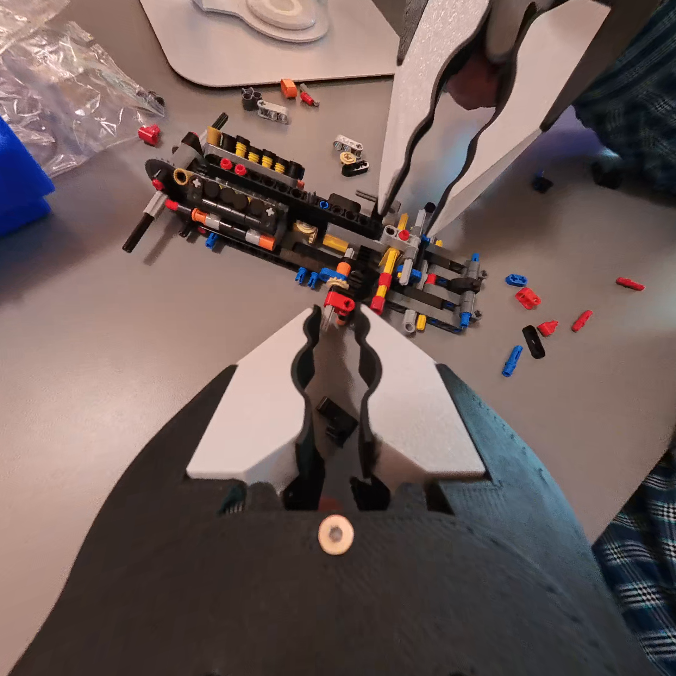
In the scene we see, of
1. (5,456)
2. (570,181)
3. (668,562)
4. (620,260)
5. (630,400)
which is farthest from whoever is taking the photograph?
(570,181)

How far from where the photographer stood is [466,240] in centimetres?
21.9

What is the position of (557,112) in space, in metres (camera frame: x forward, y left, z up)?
(0.124, -0.096, 0.098)

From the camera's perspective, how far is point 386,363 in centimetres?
9.5

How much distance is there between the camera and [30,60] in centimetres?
18.2

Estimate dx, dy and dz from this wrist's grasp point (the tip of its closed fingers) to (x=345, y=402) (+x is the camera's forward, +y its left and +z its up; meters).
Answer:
(0.006, -0.004, -0.052)

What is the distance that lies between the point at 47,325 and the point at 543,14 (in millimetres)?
260

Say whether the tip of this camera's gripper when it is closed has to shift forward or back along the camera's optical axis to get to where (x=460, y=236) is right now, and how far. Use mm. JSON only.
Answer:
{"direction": "forward", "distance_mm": 67}

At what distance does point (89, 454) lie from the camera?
0.126m

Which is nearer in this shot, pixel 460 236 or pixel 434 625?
pixel 434 625

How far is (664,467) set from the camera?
18.1cm

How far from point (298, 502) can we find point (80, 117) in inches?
10.43

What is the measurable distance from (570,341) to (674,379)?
90 mm

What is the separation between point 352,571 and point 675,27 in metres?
0.329

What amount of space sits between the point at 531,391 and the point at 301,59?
12.75 inches

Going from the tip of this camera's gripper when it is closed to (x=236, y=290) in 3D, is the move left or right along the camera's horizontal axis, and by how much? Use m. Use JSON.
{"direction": "left", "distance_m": 0.060}

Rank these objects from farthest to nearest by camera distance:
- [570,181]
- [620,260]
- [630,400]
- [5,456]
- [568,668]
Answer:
1. [570,181]
2. [620,260]
3. [630,400]
4. [5,456]
5. [568,668]

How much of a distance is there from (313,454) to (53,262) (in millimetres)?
170

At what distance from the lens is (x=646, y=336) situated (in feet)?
0.732

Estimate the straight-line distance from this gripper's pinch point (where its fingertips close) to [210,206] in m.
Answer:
0.088

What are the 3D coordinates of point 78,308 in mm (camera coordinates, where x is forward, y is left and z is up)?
(146, 133, 15)

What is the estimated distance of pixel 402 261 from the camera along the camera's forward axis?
16.6 centimetres

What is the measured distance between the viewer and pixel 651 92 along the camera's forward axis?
20.2 centimetres

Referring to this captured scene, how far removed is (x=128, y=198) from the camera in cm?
17.2

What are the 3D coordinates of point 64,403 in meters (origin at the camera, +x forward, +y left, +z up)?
(0.131, 0.126, -0.030)

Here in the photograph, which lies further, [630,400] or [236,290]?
[630,400]

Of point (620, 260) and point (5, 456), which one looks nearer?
point (5, 456)
